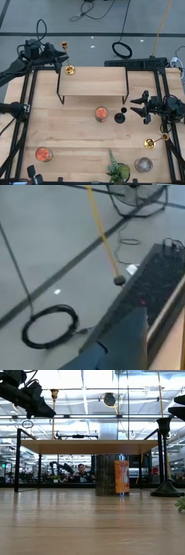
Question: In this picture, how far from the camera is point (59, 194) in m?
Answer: approx. 3.02 metres

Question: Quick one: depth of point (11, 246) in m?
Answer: approx. 2.34 metres

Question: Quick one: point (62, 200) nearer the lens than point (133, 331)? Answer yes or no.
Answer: no

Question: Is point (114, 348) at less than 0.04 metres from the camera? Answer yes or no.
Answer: no

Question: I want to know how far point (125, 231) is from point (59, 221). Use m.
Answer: approx. 0.64 metres

